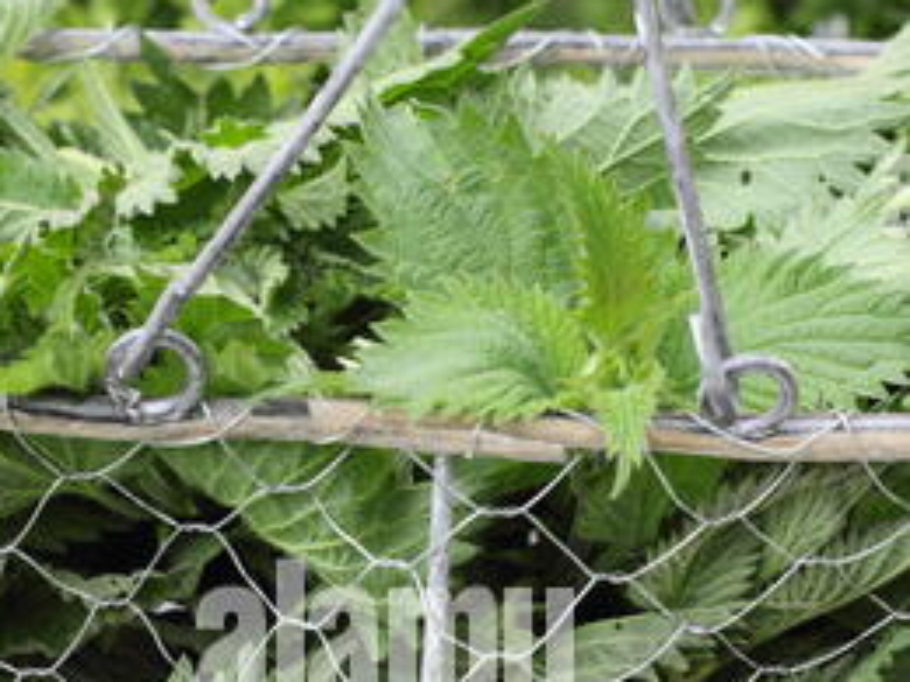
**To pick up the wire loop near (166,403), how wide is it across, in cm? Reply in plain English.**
For the wire loop near (166,403), the width is 2.5 centimeters.

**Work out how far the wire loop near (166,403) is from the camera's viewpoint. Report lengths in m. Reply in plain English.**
From where the picture was taken, the wire loop near (166,403) is about 0.908 meters away.

